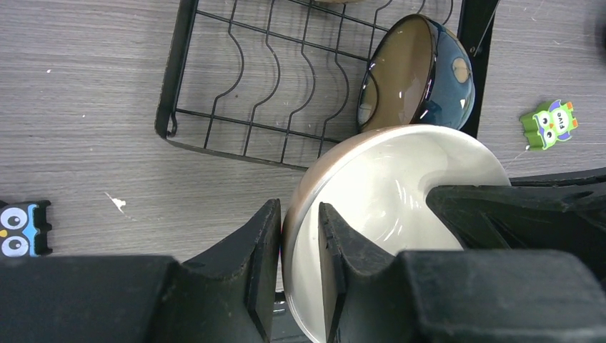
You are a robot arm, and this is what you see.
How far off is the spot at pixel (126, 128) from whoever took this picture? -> 28.0 cm or so.
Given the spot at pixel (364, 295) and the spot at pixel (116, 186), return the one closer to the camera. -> That would be the spot at pixel (364, 295).
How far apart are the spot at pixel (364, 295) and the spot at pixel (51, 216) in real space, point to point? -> Close to 31.6 cm.
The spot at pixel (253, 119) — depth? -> The depth is 29.5 cm.
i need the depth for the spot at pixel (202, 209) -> That's 29.9 cm.
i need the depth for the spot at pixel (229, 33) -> About 29.1 cm from the camera.
